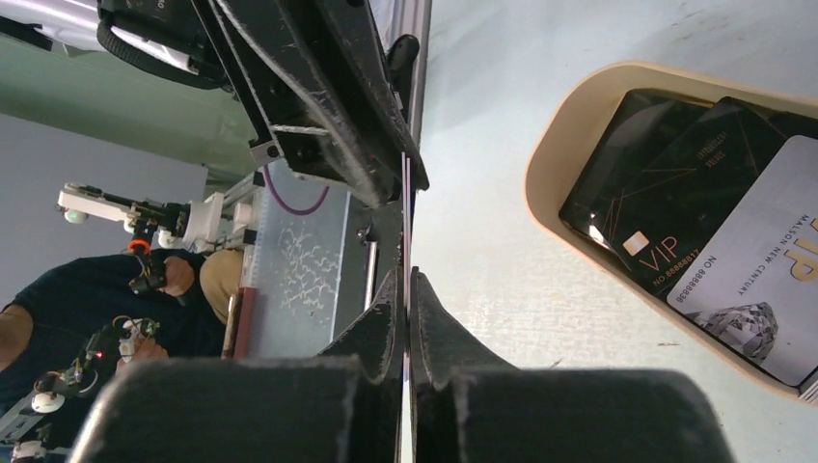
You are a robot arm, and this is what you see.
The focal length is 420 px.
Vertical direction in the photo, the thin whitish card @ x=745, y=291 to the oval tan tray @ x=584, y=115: up.
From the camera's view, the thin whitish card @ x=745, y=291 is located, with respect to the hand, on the right.
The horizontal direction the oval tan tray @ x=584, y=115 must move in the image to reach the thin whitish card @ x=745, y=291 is right.
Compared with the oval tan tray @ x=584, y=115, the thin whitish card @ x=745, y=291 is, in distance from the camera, closer.
